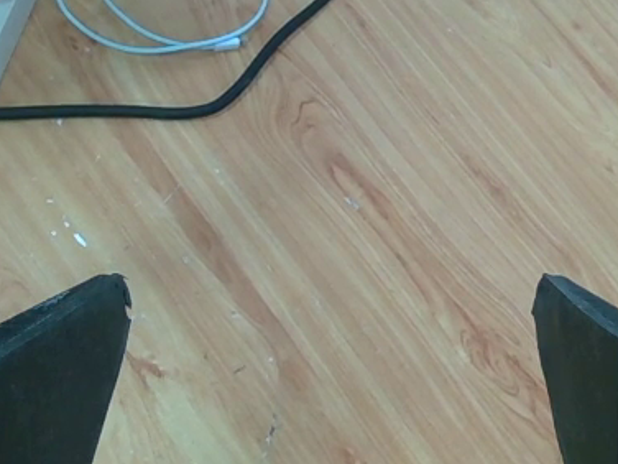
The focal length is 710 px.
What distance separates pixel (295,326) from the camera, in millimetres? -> It's 381 mm away.
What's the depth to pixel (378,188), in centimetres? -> It's 42.7 cm away.
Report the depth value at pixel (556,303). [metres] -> Maybe 0.133 m.
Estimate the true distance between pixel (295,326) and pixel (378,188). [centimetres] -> I get 10.2 cm.
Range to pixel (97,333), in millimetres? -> 137 mm.
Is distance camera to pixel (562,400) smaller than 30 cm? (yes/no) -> yes
